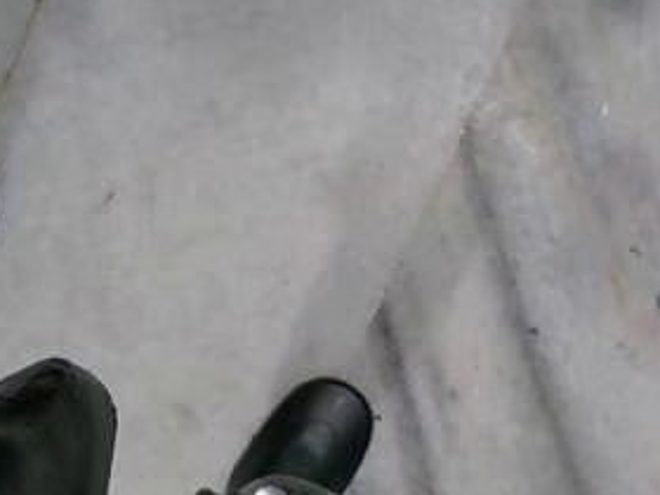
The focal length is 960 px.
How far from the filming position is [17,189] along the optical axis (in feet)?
2.085

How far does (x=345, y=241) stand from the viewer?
2.084 ft

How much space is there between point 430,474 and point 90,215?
282 mm

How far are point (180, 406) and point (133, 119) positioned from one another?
7.50 inches

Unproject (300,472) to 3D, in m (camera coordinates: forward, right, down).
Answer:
(0.599, -0.019, 0.143)

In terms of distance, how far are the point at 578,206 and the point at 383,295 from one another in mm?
141

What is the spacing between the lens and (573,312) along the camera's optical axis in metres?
0.634

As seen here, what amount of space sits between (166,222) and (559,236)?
0.259 meters

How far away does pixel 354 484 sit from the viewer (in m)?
0.627

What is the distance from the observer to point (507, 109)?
0.640 m

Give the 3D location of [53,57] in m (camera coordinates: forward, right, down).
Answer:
(0.639, -0.180, -0.121)

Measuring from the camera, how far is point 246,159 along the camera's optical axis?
0.637m

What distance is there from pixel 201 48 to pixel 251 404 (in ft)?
0.768

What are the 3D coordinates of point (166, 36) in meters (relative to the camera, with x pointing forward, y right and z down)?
(0.639, -0.106, -0.135)

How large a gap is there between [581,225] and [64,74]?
1.152ft

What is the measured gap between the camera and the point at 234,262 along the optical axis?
634mm

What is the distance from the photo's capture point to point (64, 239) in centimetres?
63.4

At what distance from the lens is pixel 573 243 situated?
636 millimetres
